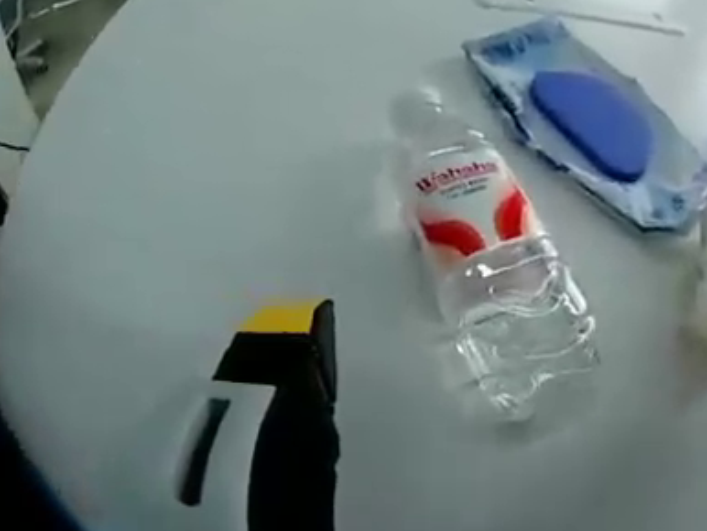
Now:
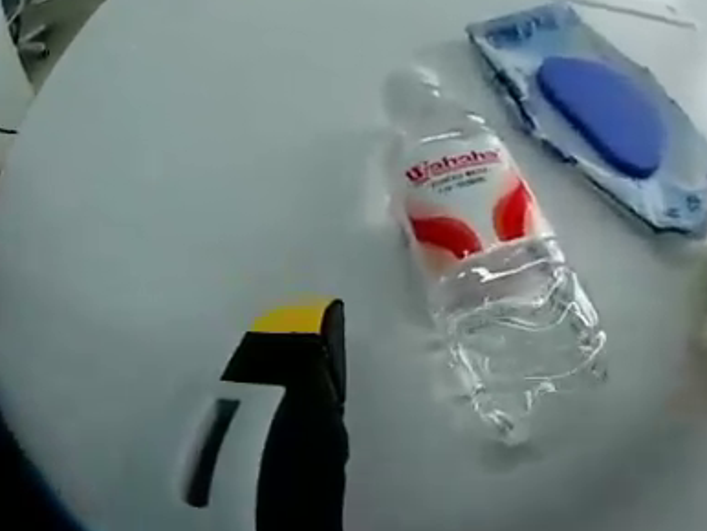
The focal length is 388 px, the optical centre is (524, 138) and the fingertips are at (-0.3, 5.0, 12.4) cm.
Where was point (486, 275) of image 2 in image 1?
[487, 271]
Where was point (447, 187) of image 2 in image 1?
[454, 195]
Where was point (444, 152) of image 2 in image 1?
[448, 164]
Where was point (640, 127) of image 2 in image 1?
[628, 134]
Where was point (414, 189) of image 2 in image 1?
[425, 197]
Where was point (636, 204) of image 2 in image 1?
[624, 206]
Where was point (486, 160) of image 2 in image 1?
[486, 170]
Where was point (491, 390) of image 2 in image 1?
[497, 375]
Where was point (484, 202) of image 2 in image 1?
[486, 207]
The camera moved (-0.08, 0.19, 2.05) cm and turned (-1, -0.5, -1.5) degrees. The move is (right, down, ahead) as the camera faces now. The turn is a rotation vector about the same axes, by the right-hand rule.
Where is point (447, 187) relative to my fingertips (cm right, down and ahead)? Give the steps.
In image 1: (454, 195)
Lens distortion: small
With the camera's turn undone = (454, 195) rotated by (1, 0.5, 1.5) degrees = (456, 186)
Parallax in x = 456 − 447 = 9 px, too small to triangulate
Estimated depth ≈ 13.6 cm
Right of the camera = (x − centre x) × depth ÷ focal length = (447 − 524) × 13.6 ÷ 388 = -2.7 cm
Down from the camera = (y − centre y) × depth ÷ focal length = (187 − 138) × 13.6 ÷ 388 = 1.7 cm
From the fingertips = (right, down, depth) − fingertips = (-2.7, 1.7, 13.6) − (-0.3, 5.0, 12.4) = (-2.4, -3.3, 1.2) cm
Between the fingers? no
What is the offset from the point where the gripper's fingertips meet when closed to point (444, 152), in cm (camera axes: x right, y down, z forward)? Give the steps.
In image 1: (448, 164)
Lens distortion: small
With the camera's turn undone = (448, 164) rotated by (1, 0.5, 1.5) degrees = (451, 155)
Parallax in x = 451 − 444 = 7 px, too small to triangulate
Estimated depth ≈ 14.7 cm
Right of the camera = (x − centre x) × depth ÷ focal length = (444 − 524) × 14.7 ÷ 388 = -3.0 cm
Down from the camera = (y − centre y) × depth ÷ focal length = (152 − 138) × 14.7 ÷ 388 = 0.5 cm
From the fingertips = (right, down, depth) − fingertips = (-3.0, 0.5, 14.7) − (-0.3, 5.0, 12.4) = (-2.7, -4.5, 2.3) cm
Between the fingers? no
